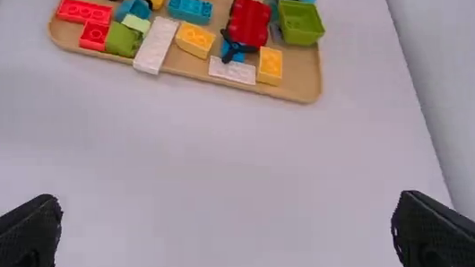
What width must the gripper clear to close on the yellow block @ x=194, y=39 (metres)?
Answer:
The span of the yellow block @ x=194, y=39 from edge to edge is 0.050 m.
What is the depth value of the brown tray (metres)?
Answer:
The estimated depth of the brown tray from the camera is 0.508 m.
Depth reading at the yellow block @ x=194, y=39 (metres)?
Answer:
The distance from the camera to the yellow block @ x=194, y=39 is 0.479 m.
